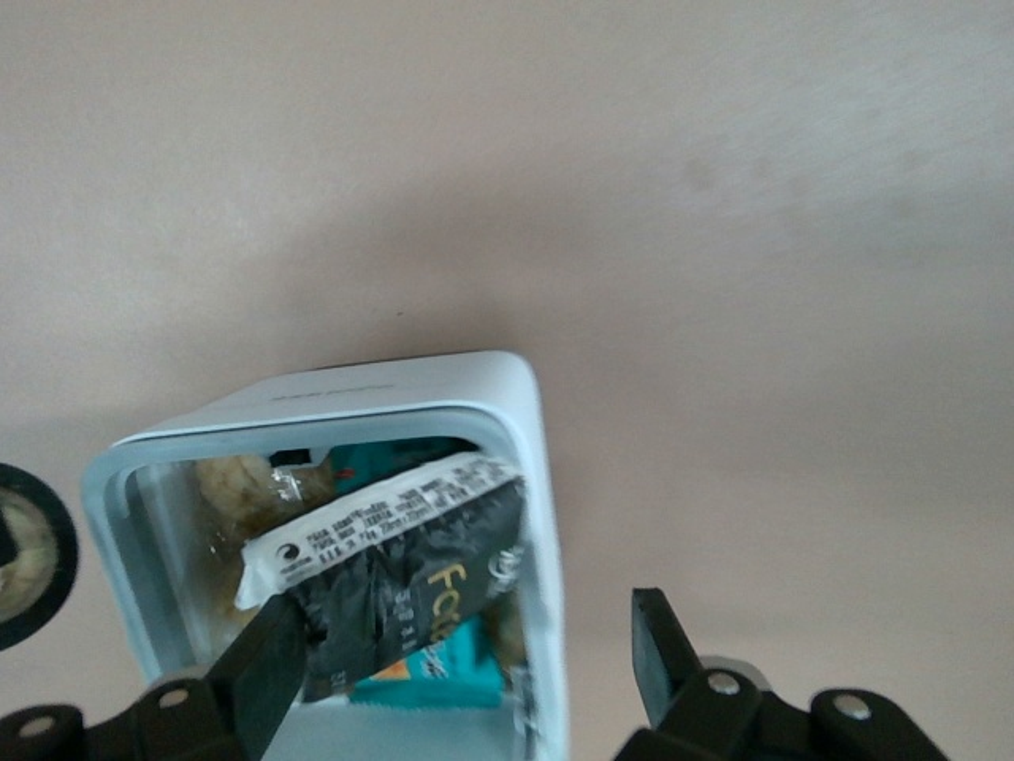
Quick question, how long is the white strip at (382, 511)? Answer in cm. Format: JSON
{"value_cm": 7.3}

